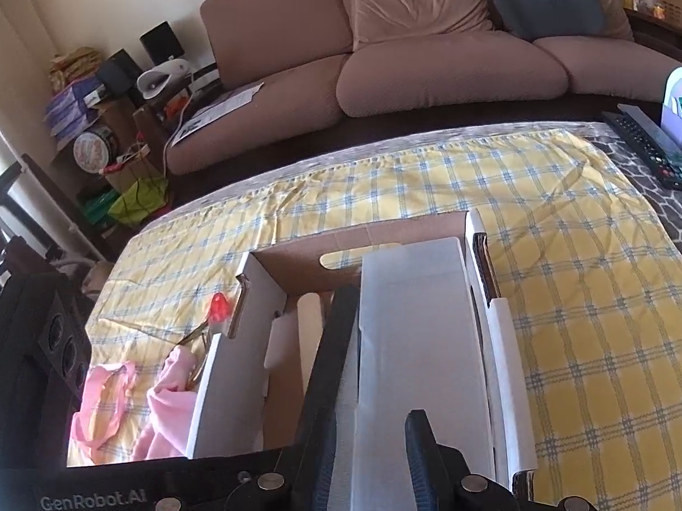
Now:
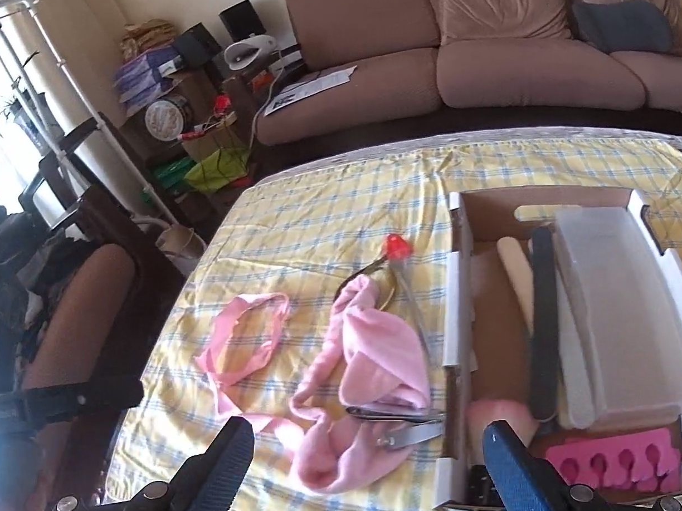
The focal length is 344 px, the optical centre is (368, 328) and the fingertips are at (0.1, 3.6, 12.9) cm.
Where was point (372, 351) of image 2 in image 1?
[168, 431]
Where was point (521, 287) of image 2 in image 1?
[306, 359]
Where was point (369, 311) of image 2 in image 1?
[164, 393]
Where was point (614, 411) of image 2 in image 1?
out of view
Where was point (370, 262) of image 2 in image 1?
[198, 325]
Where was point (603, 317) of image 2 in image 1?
[392, 396]
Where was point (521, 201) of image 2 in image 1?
[324, 249]
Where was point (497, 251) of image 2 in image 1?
[297, 312]
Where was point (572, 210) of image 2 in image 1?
[386, 250]
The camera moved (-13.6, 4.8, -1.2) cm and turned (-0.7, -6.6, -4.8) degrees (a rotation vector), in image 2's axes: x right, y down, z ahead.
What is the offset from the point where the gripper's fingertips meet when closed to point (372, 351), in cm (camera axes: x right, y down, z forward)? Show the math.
Match in image 1: (168, 431)
Lens distortion: too large to triangulate
Estimated depth ~ 25.3 cm
Right of the camera = (x - centre x) * depth / focal length = (372 - 368) * 25.3 / 344 = 0.3 cm
Down from the camera = (y - centre y) * depth / focal length = (351 - 328) * 25.3 / 344 = 1.7 cm
Offset = (right, down, depth) - fingertips = (0.3, 1.7, 25.3) - (0.1, 3.6, 12.9) = (0.2, -1.9, 12.4) cm
Would closing now pinch that exact spot? no
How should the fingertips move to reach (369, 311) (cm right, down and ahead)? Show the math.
Match in image 1: (164, 393)
Lens distortion: too large to triangulate
Estimated depth ~ 26.0 cm
Right of the camera = (x - centre x) * depth / focal length = (369 - 368) * 26.0 / 344 = 0.1 cm
Down from the camera = (y - centre y) * depth / focal length = (311 - 328) * 26.0 / 344 = -1.3 cm
Offset = (right, down, depth) - fingertips = (0.1, -1.3, 26.0) - (0.1, 3.6, 12.9) = (0.0, -4.9, 13.1) cm
Would closing now pinch that exact spot? no
